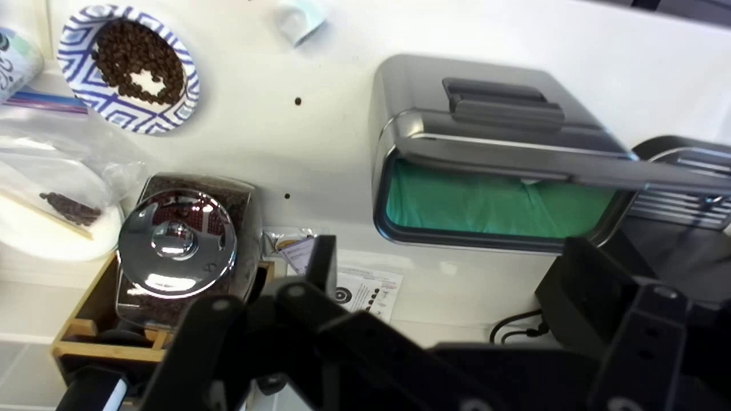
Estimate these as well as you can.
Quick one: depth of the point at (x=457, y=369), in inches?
3.3in.

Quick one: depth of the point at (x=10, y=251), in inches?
27.6in.

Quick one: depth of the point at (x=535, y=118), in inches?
15.6in.

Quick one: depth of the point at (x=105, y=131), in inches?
21.2in.

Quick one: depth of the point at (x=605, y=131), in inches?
15.7in.

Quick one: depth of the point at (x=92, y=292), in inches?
23.5in.

